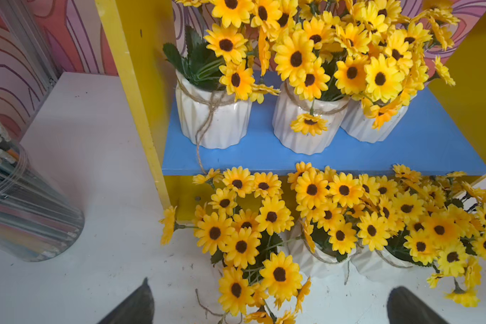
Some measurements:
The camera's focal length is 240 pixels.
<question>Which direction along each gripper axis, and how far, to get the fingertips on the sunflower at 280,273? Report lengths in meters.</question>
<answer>0.011 m right, 0.100 m down, 0.096 m forward</answer>
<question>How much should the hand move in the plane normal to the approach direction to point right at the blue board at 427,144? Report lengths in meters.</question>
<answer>0.255 m right, 0.059 m down</answer>
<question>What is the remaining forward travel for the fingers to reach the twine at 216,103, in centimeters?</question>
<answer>18.6 cm</answer>
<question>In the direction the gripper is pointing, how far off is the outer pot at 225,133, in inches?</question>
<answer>8.1 in</answer>
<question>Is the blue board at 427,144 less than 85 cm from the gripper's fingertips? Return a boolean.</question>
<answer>true</answer>
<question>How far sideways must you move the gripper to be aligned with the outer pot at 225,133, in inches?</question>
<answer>2.0 in left</answer>
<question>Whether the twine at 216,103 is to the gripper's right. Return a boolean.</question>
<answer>false</answer>
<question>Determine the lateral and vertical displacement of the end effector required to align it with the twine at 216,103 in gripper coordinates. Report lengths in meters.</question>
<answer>0.055 m left, 0.029 m up</answer>
